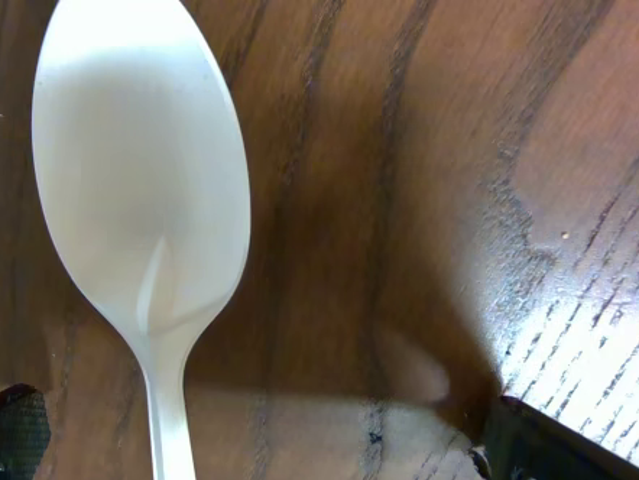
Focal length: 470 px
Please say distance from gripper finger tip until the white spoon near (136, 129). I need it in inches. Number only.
2.5

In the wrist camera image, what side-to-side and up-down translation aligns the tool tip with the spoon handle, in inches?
left: 0.8 / down: 0.4

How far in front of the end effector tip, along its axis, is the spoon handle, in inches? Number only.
0.2

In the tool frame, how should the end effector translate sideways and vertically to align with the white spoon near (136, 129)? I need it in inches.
left: 0.9 / up: 2.3

